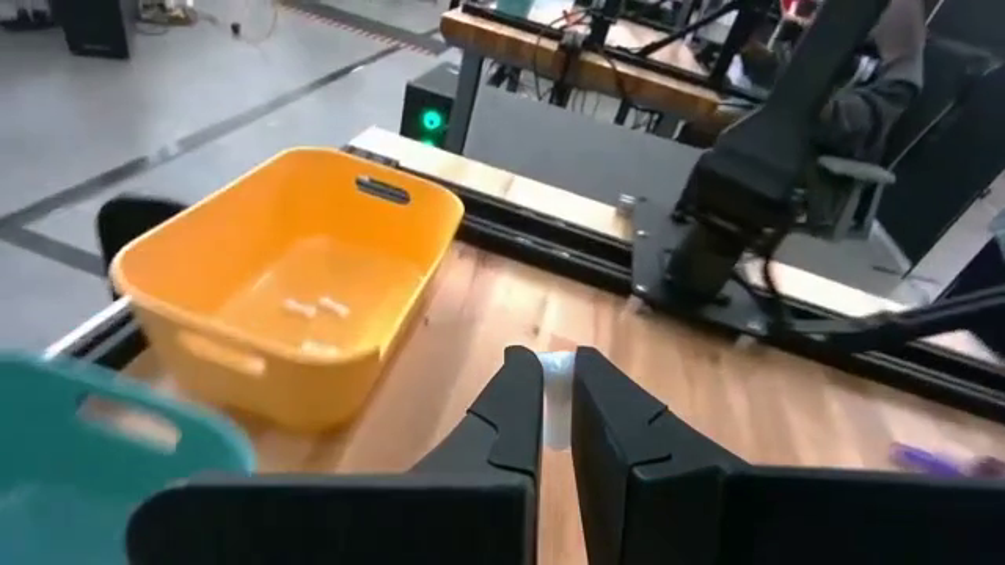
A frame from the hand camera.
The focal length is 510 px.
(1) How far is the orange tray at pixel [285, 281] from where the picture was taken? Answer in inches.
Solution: 14.8
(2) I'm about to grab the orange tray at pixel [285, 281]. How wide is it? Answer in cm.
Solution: 14.6
